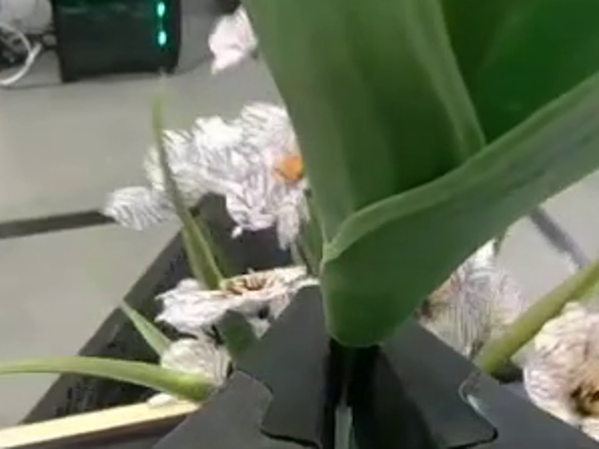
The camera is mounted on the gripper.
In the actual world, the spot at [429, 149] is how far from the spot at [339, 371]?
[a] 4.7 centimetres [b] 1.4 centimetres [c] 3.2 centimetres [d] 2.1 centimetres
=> c
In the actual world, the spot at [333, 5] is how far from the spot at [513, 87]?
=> 2.8 centimetres
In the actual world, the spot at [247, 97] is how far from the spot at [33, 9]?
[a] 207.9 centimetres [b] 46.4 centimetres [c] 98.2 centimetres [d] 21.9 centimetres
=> c
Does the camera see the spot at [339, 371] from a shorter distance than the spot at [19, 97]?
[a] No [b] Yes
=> b
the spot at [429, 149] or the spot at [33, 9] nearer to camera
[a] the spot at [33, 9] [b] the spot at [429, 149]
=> b
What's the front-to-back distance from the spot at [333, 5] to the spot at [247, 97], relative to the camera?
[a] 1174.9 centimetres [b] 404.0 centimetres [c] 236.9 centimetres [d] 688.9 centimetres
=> c
